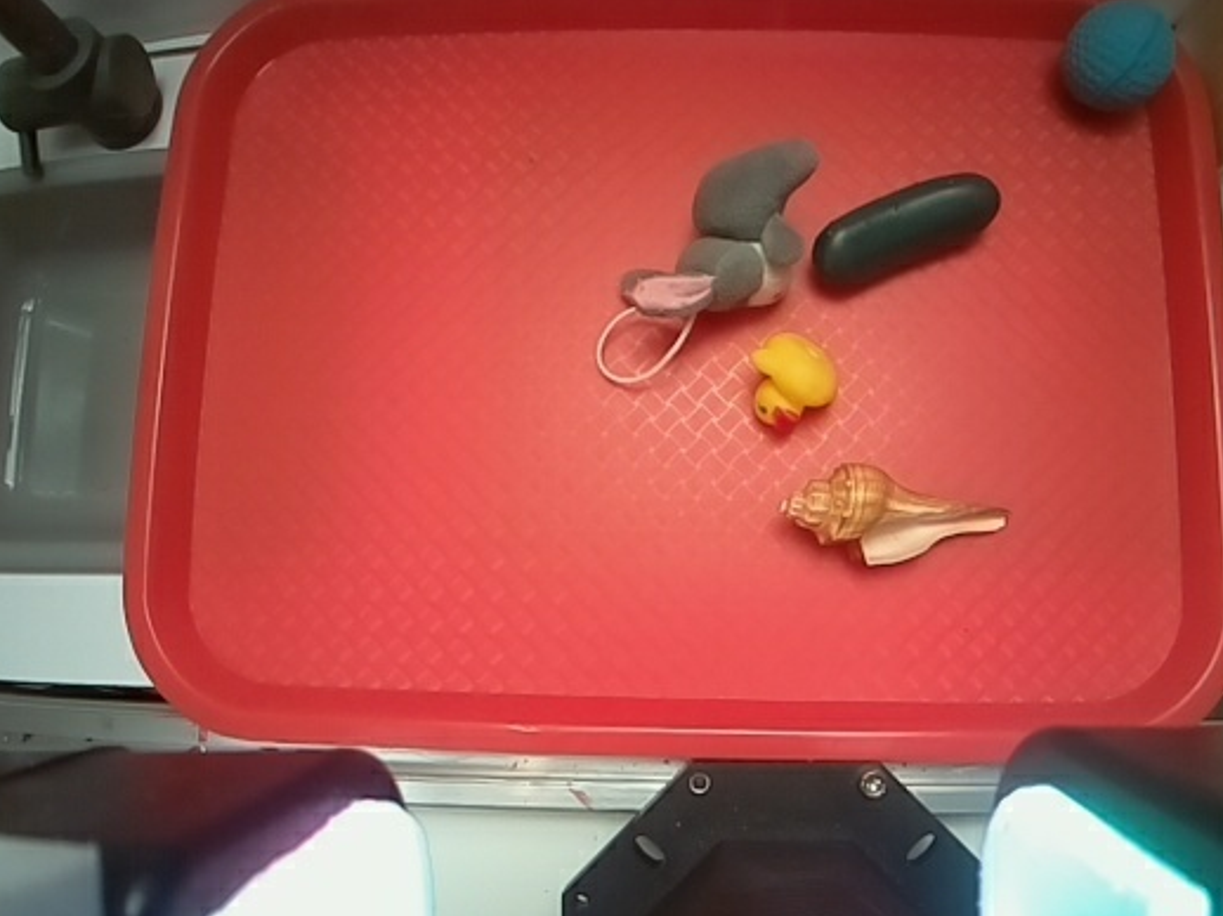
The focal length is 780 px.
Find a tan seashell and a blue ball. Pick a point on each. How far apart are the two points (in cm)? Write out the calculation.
Tan seashell: pixel (881, 513), depth ≈ 28.9 cm
Blue ball: pixel (1122, 50), depth ≈ 28.7 cm
Gap across the image ≈ 20.7 cm
Depth gap = 28.9 - 28.7 = 0.2 cm
Distance = sqrt(gap across the image^2 + depth gap^2) = sqrt(20.7^2 + 0.2^2) = 20.7 cm
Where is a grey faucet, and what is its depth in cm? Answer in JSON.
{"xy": [62, 76], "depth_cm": 33.2}
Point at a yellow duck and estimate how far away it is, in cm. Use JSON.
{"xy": [792, 376], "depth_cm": 29.6}
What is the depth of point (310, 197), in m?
0.339
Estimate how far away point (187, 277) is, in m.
0.334
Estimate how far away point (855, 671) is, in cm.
30.5
